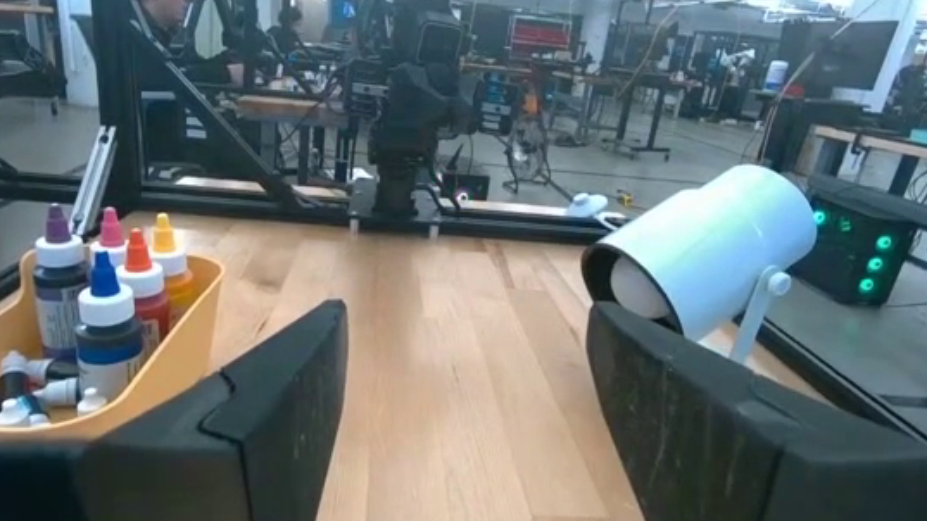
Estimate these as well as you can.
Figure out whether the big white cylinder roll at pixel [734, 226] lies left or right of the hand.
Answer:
Right.
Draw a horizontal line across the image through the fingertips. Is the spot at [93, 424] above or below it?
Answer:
Below.
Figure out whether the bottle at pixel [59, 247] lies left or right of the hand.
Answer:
Left.
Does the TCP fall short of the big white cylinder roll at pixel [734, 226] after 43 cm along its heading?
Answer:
No.
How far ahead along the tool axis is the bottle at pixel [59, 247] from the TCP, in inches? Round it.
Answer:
9 in.
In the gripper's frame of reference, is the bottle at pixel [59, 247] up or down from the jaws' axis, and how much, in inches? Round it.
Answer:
3 in down.
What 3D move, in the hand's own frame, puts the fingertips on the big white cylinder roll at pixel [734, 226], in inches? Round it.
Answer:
9 in right / 3 in down / 12 in forward.
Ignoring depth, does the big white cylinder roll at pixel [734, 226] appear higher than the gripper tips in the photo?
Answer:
Yes.
